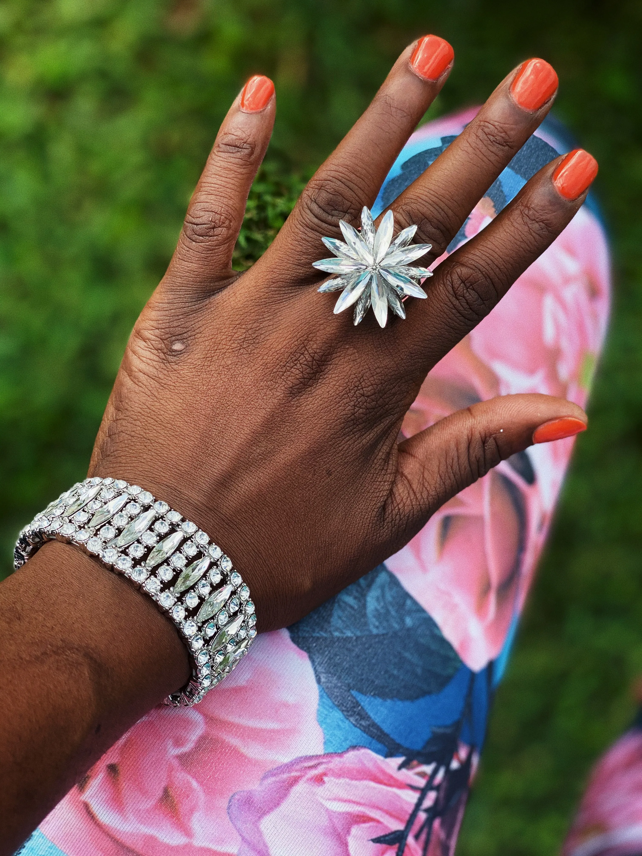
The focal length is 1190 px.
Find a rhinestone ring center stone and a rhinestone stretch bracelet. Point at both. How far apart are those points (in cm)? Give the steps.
Rhinestone ring center stone: at (374, 268), depth ≈ 32.5 cm
Rhinestone stretch bracelet: at (157, 570), depth ≈ 30.7 cm
Offset across the image ≈ 9.8 cm
Depth offset = 32.5 - 30.7 = 1.8 cm
Total distance = √(offset across the image² + depth offset²) = √(9.8² + 1.8²) = 10.0 cm
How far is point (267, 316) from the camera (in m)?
0.342
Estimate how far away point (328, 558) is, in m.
0.340
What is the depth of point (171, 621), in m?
0.308
